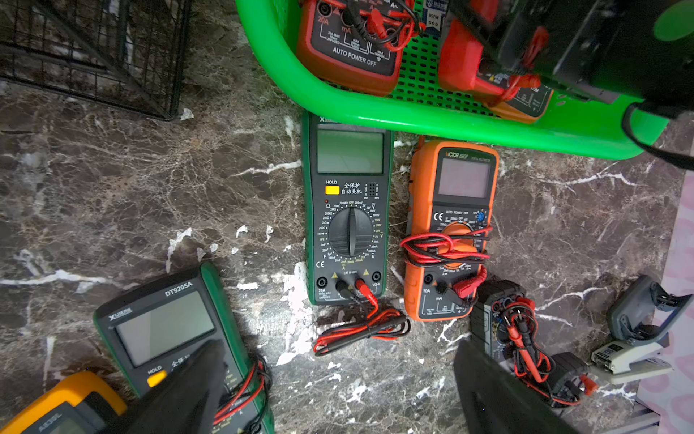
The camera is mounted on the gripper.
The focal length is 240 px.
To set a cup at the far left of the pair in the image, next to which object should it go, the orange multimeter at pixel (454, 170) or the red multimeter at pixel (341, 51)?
the red multimeter
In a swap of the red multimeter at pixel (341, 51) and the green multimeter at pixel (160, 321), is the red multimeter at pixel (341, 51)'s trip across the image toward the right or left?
left
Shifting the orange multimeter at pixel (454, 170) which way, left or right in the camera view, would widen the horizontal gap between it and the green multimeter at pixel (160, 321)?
right
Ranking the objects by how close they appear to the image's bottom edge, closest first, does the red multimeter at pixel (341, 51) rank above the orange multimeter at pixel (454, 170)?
no
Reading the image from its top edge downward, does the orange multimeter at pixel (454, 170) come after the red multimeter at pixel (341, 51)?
yes
